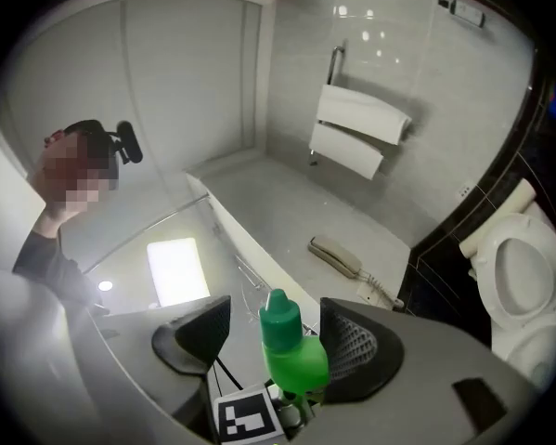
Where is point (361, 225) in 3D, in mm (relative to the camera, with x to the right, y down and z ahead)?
(435, 13, 670)

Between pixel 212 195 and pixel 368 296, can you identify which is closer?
pixel 368 296

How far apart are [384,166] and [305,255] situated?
1.799 feet

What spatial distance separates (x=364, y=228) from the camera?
25.96 inches

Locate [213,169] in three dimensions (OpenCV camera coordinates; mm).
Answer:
(-444, -365, 882)

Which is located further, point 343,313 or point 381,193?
point 381,193

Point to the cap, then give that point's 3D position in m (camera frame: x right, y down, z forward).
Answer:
(279,316), at (0.001, 0.063, 0.083)

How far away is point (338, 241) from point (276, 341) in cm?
58.4

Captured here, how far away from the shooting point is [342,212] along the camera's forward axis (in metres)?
0.719

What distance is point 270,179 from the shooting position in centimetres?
86.2

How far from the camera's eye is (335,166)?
735 millimetres

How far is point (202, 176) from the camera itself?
0.844m

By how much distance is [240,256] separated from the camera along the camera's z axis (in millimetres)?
989

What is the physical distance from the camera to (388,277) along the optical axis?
491 millimetres

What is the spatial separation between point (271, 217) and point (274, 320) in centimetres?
58.5

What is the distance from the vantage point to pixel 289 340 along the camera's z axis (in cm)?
8.0

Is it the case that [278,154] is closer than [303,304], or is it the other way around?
[303,304]

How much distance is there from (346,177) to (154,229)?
1326 mm
